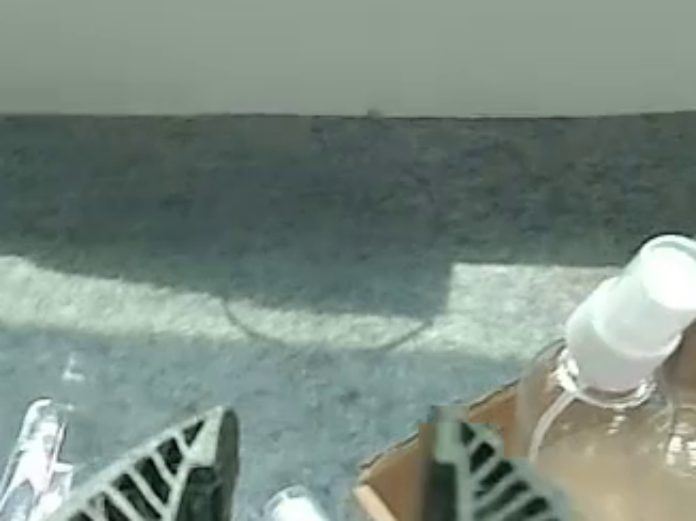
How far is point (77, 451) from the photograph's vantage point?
0.348 m

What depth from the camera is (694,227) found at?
1.381ft

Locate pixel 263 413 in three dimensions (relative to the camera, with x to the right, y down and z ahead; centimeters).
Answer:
(-3.1, 5.7, 35.8)

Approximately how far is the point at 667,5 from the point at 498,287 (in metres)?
0.154

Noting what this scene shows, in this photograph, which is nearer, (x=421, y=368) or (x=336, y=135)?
(x=421, y=368)

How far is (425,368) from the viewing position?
371 millimetres

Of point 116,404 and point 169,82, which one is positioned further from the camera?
point 169,82

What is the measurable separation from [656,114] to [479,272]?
142 millimetres

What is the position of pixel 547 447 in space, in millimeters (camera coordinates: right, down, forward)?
(53, 49, 256)

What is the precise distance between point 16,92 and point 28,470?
22.7 centimetres

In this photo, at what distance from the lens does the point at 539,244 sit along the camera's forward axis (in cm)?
41.7

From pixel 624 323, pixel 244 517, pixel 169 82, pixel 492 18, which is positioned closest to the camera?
pixel 624 323

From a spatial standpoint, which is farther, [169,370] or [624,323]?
[169,370]

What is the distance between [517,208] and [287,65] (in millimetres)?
134

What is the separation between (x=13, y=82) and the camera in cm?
48.7

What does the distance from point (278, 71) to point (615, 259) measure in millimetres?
185

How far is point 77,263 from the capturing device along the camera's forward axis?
0.418 meters

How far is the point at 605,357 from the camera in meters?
0.225

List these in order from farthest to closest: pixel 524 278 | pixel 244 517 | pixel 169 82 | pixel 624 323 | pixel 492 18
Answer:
pixel 169 82 → pixel 492 18 → pixel 524 278 → pixel 244 517 → pixel 624 323

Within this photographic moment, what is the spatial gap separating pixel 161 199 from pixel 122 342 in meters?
0.088

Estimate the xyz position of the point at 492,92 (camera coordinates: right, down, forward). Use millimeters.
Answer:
(71, -82, 474)

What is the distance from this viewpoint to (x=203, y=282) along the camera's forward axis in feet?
1.337

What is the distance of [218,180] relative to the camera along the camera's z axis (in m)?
0.454
